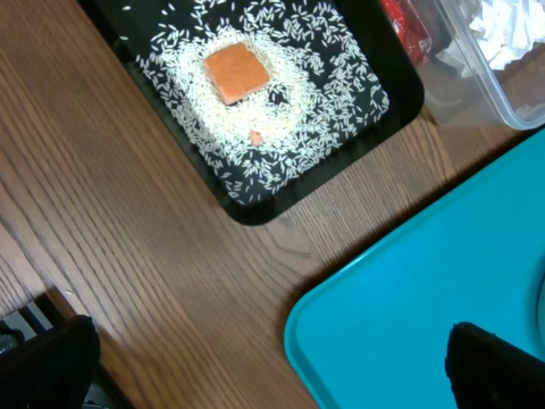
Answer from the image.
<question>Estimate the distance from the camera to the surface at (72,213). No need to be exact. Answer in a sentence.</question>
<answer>The depth of the surface at (72,213) is 12 inches.</answer>
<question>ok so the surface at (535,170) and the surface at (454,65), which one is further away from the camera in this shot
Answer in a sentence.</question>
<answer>Of the surface at (535,170) and the surface at (454,65), the one with the larger depth is the surface at (535,170).</answer>
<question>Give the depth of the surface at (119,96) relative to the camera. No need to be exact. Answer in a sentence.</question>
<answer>The range from the camera to the surface at (119,96) is 12 inches.</answer>
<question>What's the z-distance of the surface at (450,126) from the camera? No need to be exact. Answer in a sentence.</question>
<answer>Seen from the camera, the surface at (450,126) lies at a depth of 14 inches.</answer>
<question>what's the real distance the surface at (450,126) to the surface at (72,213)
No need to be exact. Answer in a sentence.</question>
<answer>The vector from the surface at (450,126) to the surface at (72,213) has a length of 14 inches.</answer>
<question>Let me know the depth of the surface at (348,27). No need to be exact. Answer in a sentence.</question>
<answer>The distance between the lens and the surface at (348,27) is 12 inches.</answer>
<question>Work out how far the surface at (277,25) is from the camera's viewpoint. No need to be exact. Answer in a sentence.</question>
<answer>The z-distance from the camera to the surface at (277,25) is 12 inches.</answer>
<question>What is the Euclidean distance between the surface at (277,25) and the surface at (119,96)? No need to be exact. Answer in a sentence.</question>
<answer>The distance from the surface at (277,25) to the surface at (119,96) is 6 inches.</answer>
